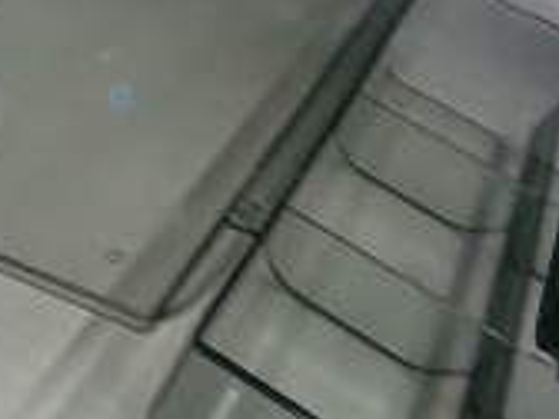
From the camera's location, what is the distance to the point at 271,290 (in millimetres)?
193

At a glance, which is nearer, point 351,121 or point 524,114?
point 351,121

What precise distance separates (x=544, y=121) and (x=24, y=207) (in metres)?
0.183

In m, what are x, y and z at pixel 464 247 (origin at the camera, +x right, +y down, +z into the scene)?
(0.053, 0.011, 0.234)

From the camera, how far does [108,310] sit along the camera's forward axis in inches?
6.66

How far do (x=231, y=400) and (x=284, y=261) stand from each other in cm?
4.7

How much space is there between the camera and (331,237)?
0.215 metres

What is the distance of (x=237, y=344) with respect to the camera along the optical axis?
0.586 feet

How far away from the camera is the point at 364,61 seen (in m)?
0.198

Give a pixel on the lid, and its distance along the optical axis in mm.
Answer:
[84, 94], 213 mm

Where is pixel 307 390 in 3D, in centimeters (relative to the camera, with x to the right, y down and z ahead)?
(0.6, 4.3, 17.8)

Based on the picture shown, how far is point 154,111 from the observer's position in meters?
0.221

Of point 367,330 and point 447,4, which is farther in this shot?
point 447,4

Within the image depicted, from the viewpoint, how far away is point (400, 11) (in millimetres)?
223

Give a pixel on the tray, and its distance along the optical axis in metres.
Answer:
[417,280], 0.217 metres

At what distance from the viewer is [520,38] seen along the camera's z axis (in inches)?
10.24

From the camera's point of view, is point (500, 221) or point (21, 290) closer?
point (21, 290)

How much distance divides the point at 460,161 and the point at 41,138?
143 millimetres

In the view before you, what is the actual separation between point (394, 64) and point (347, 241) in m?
0.099
